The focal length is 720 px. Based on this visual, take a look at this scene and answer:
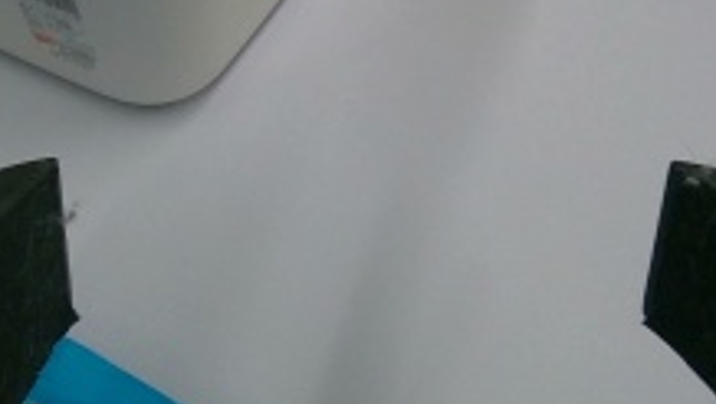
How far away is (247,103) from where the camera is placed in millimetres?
274

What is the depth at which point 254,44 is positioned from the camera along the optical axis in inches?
11.43

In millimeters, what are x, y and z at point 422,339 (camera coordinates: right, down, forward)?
(20, 44, 236)

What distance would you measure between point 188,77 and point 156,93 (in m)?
0.013

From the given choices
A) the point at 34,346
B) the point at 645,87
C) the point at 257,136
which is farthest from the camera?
the point at 645,87

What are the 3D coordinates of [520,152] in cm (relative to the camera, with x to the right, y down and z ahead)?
(6.1, -1.9, 27.7)

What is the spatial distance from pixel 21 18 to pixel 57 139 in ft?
0.159

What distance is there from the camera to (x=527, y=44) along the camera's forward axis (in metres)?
0.305

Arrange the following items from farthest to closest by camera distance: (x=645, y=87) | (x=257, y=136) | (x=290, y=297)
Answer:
(x=645, y=87) > (x=257, y=136) > (x=290, y=297)

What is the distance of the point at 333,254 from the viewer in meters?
0.247

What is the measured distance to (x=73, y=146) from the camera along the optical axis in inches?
10.05

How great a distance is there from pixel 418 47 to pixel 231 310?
137 mm

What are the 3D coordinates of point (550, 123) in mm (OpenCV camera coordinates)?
(75, -31, 286)

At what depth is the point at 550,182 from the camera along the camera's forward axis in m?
0.272

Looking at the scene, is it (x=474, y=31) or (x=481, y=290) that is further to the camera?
(x=474, y=31)

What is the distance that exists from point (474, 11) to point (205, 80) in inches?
4.97

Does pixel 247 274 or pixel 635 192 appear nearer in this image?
pixel 247 274

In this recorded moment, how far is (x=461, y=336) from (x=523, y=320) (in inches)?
0.87

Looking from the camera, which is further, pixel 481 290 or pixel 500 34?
pixel 500 34

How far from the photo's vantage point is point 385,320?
0.238m

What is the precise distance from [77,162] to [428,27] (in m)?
0.155

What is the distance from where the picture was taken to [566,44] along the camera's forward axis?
1.010 ft

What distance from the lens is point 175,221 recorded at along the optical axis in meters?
0.246
